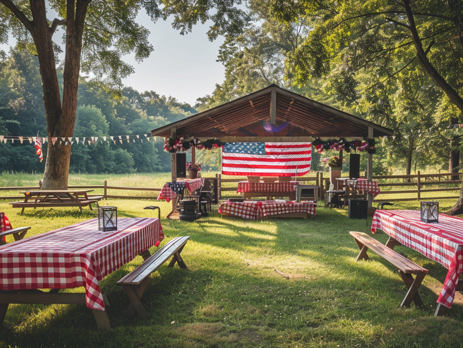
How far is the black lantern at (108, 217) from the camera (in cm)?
393.0
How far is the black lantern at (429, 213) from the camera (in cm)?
441.4
